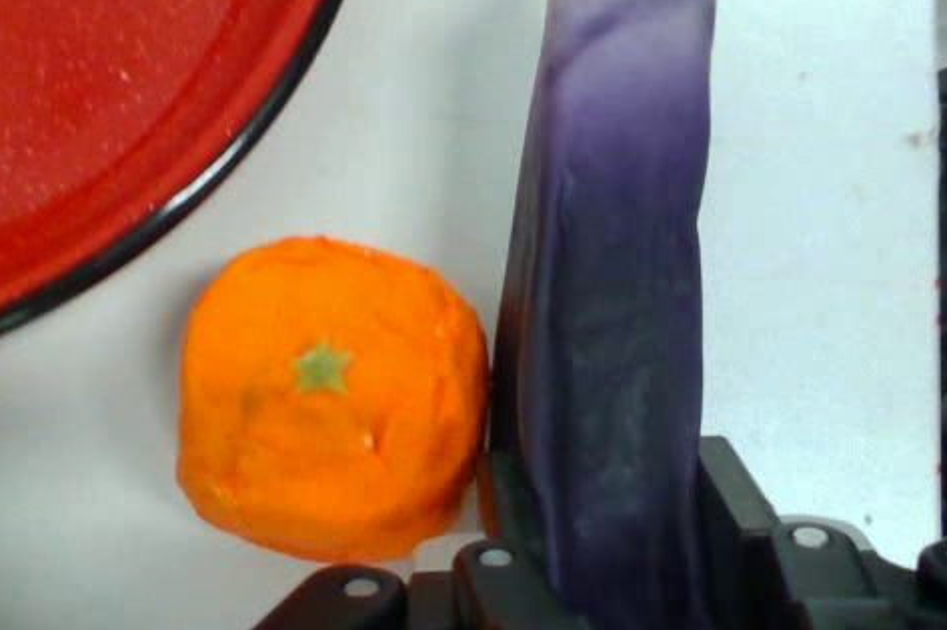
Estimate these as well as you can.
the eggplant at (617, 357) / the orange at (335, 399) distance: 4.5 centimetres
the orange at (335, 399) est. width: 5.1 centimetres
